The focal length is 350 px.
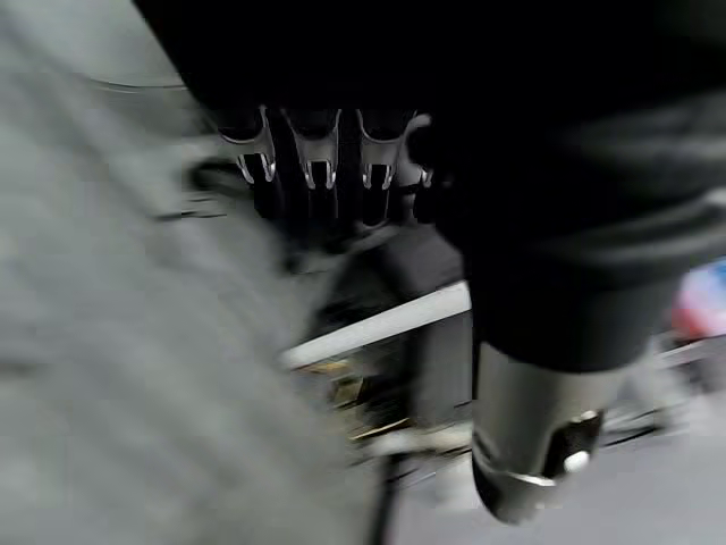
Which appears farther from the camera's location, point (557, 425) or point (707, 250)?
point (557, 425)

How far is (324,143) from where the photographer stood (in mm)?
117

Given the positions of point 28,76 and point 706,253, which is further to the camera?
point 28,76

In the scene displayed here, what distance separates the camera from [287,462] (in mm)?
809

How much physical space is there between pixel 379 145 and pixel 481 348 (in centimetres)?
6.5

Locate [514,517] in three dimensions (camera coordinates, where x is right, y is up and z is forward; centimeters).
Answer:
(5.2, -8.0, 12.8)

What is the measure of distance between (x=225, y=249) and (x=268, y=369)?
313mm

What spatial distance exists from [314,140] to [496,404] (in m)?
0.101

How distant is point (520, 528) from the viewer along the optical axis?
71.1 centimetres

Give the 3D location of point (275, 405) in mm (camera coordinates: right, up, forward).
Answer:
(-225, -263, 830)

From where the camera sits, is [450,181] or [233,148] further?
[233,148]

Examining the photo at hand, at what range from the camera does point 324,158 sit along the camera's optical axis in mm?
131

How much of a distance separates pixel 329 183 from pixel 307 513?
86.0 cm

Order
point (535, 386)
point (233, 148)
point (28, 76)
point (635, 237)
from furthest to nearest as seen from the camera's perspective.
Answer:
point (28, 76)
point (233, 148)
point (535, 386)
point (635, 237)

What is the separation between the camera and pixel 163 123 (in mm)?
861

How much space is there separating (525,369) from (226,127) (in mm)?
113

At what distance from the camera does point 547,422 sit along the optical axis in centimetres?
9.2

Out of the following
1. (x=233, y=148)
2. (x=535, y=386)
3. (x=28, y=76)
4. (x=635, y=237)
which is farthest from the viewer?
(x=28, y=76)

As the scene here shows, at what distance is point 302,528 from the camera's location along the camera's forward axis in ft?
2.570

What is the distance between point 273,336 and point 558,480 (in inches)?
33.03

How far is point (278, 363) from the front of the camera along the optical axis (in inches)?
34.43

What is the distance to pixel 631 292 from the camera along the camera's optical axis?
0.202 feet

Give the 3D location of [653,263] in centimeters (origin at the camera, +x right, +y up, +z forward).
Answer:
(4.6, 0.5, 5.8)
